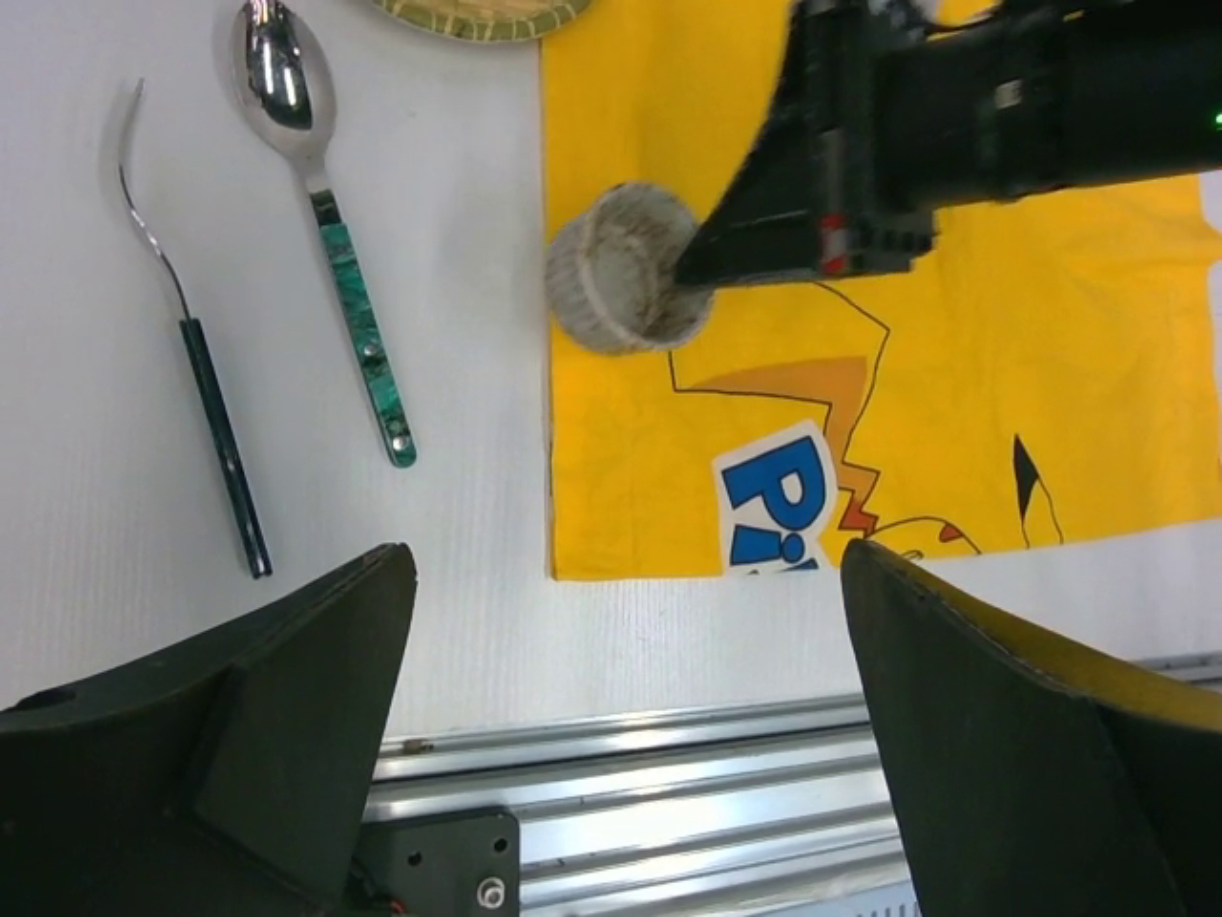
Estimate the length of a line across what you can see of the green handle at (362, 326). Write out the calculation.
Physical span ≈ 13.1 cm
Edge pixels: (320, 191), (406, 467)
Span in pixels = √((406 − 320)² + (467 − 191)²) = 289 px
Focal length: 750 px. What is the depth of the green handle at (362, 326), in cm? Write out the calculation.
Distance = focal length × physical span / span in pixels = 750 × 13.1 / 289 = 34.0 cm
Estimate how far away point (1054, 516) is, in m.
0.51
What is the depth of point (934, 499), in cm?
46.9
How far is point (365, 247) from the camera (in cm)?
35.0
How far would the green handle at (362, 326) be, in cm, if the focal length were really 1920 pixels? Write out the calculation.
Distance = focal length × physical span / span in pixels = 1920 × 13.1 / 289 = 87.0 cm
